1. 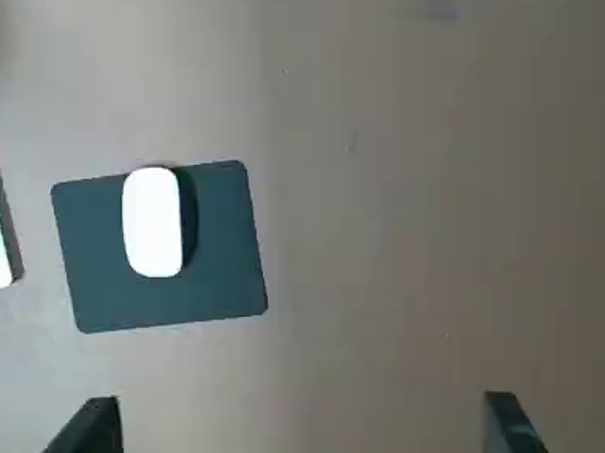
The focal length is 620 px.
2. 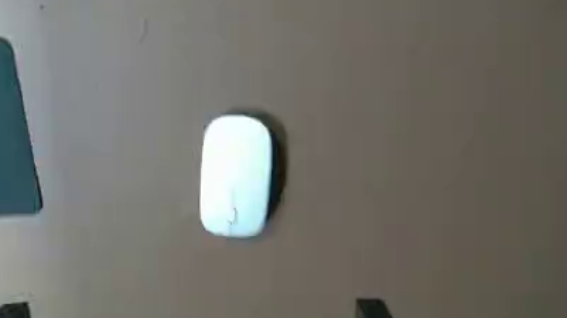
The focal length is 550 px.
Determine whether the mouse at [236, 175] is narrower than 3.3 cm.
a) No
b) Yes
a
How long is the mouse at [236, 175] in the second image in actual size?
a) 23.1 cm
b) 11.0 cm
b
